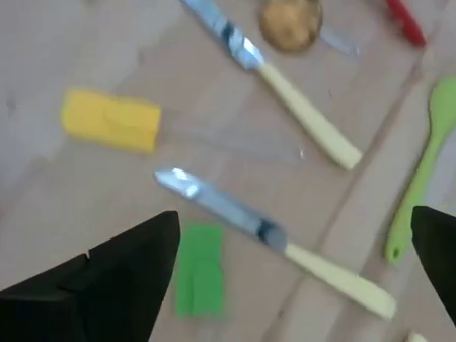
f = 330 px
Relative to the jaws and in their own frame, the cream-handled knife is 0.5 cm left, 8.0 cm down and 10.8 cm forward.
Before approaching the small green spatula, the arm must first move 5.1 cm left and 9.4 cm down.
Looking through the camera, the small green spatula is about 21.9 cm away.
